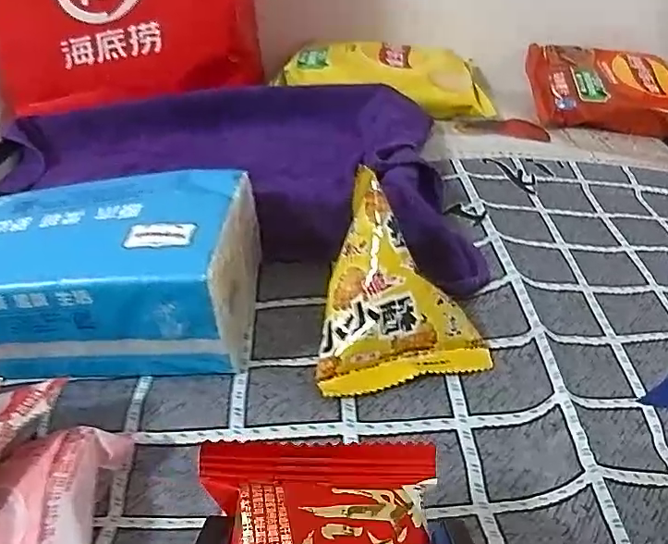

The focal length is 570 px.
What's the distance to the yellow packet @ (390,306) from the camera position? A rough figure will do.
22 cm
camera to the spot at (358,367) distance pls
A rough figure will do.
22 cm
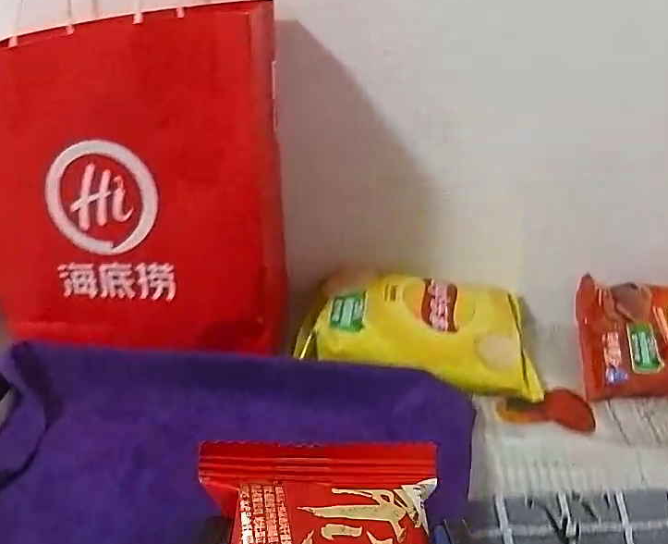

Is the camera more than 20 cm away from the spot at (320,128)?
yes
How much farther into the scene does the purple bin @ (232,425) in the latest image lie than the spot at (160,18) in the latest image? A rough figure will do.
8 cm
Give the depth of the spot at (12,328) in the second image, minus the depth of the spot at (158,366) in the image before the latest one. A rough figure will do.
20 cm
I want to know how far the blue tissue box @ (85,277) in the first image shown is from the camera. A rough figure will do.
20 cm
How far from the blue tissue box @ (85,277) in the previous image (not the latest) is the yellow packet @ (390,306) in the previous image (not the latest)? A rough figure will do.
12 cm
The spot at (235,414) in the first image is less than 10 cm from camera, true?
no
